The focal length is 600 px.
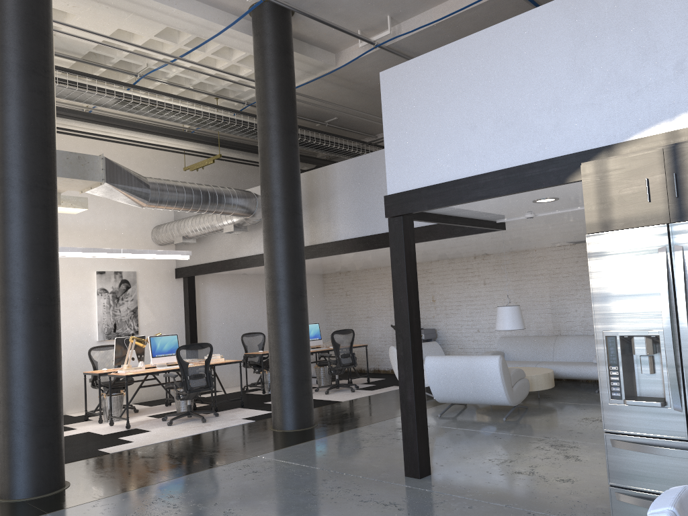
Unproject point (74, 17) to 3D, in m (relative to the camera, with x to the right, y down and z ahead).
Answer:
(-3.32, -3.08, 7.35)

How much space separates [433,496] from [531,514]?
0.76 meters

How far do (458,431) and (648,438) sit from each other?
3.68m

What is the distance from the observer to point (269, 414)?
27.7ft

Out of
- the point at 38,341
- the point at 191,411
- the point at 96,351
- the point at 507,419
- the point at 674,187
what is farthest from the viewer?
the point at 96,351

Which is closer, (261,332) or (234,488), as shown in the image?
(234,488)

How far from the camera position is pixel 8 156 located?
5221 millimetres

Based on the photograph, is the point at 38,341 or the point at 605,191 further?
the point at 38,341

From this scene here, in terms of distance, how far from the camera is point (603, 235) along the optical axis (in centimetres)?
326

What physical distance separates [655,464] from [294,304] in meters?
4.89

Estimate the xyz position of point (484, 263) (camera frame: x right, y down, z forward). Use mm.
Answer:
(2637, -65, 11162)

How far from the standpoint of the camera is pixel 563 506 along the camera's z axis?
406 cm

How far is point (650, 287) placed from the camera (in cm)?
309

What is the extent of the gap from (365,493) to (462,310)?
23.8ft

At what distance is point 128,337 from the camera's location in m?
9.06

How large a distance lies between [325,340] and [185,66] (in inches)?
299

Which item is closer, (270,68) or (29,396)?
(29,396)

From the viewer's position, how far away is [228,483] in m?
5.13

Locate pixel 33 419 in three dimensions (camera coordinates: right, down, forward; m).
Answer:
(-2.66, 1.30, 5.10)

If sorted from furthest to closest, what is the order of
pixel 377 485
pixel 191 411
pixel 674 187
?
pixel 191 411
pixel 377 485
pixel 674 187

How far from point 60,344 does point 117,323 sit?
5.11 meters

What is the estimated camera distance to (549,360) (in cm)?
982

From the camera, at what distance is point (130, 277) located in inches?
417
